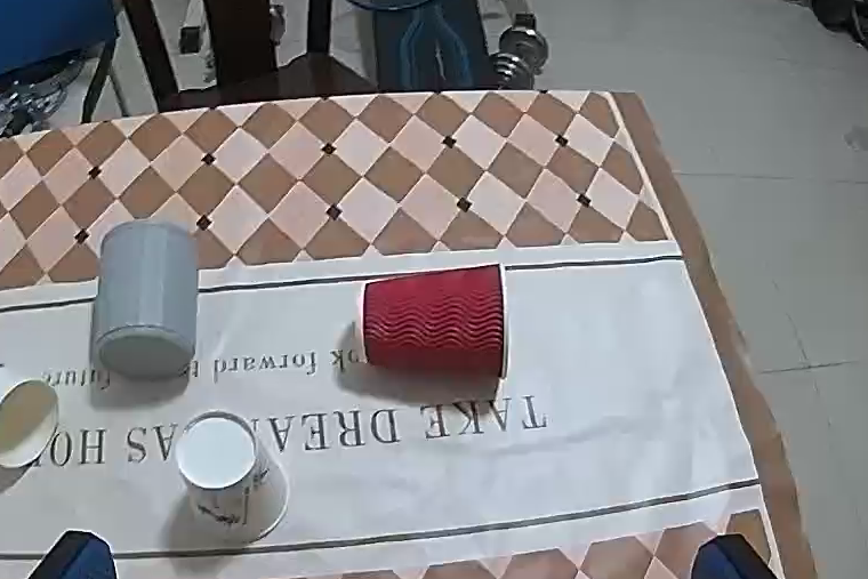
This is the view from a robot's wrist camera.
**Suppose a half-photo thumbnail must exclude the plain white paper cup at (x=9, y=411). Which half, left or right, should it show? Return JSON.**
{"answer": "right"}

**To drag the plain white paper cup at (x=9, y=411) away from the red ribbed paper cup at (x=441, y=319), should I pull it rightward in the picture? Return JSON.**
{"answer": "no"}

